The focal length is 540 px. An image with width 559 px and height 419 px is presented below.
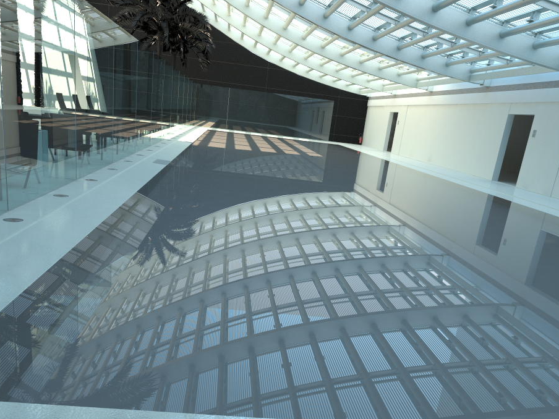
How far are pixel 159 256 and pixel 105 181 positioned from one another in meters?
4.52

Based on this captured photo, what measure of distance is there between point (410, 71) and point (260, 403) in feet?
79.8

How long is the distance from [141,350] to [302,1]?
60.9 ft

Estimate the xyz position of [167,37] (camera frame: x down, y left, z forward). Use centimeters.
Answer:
(-743, 496, 2556)

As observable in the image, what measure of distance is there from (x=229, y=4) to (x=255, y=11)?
3.03m

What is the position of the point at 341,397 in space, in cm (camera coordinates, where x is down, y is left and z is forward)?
(100, -34, 279)

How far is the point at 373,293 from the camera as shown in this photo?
475cm

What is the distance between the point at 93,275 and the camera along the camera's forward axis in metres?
4.33

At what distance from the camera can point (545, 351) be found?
12.6 ft

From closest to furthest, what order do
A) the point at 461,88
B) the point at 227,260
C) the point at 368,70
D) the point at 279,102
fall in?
the point at 227,260
the point at 461,88
the point at 368,70
the point at 279,102

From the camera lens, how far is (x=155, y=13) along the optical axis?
26.2 m

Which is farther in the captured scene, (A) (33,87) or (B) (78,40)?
(B) (78,40)

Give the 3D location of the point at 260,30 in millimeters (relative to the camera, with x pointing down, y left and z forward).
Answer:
(-9079, 1000, 30245)

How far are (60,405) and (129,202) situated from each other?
5542 millimetres

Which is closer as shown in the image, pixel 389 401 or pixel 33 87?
pixel 389 401

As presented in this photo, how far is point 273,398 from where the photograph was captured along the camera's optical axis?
269 cm

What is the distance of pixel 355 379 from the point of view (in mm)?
3015

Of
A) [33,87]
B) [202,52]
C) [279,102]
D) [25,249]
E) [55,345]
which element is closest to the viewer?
[55,345]

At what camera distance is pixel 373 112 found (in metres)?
38.2

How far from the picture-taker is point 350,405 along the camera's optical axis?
2704 millimetres

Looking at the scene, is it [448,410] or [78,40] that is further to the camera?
[78,40]

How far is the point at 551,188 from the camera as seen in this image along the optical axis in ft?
53.6

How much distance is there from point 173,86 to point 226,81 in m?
16.3
